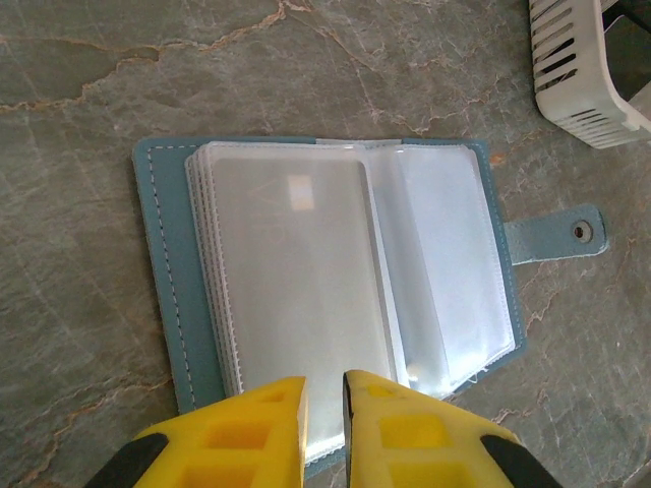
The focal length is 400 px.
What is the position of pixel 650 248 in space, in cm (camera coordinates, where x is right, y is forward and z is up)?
(25.7, 30.8, -0.3)

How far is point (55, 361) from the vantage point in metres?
0.093

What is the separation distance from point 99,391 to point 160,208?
0.048 metres

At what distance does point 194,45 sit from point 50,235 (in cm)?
7.1

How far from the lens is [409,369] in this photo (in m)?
0.139

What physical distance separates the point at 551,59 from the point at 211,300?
0.232m

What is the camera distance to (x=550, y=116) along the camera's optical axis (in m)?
0.231

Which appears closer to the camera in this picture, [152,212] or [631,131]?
[152,212]

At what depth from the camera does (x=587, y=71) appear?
0.207 meters

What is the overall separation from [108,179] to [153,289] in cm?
3.1

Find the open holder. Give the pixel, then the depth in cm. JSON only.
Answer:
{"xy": [163, 285], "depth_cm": 10.3}

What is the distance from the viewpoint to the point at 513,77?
23.0 centimetres

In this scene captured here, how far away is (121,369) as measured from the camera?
100mm

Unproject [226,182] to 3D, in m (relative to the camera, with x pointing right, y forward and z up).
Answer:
(-0.026, 0.109, 0.017)

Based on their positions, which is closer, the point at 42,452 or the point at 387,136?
the point at 42,452

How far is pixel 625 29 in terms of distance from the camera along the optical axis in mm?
220

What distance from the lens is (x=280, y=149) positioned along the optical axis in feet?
0.398

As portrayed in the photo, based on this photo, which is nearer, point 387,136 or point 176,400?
point 176,400
